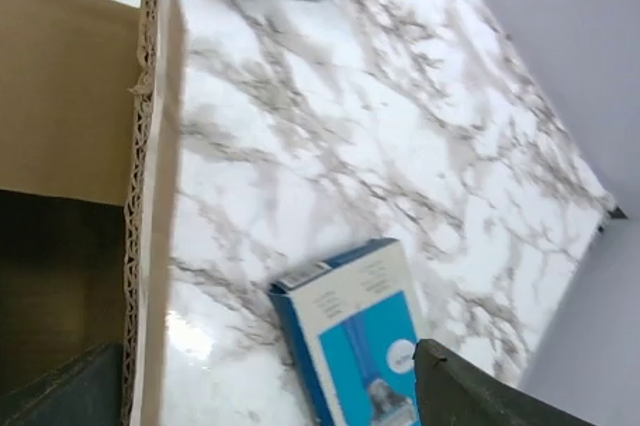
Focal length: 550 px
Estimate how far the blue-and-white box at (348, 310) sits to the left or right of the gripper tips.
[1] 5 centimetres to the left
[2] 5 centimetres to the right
[2] 5 centimetres to the right
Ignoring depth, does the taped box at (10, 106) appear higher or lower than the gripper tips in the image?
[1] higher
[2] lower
[1] higher
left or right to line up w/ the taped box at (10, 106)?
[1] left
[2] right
[1] left
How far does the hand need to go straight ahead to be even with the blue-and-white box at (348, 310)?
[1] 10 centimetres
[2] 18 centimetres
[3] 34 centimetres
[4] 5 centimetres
[2] 18 centimetres
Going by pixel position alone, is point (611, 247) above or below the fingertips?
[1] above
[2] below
[1] above
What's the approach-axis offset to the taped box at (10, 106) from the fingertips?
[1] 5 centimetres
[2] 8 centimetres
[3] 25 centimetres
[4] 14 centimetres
[2] 8 centimetres
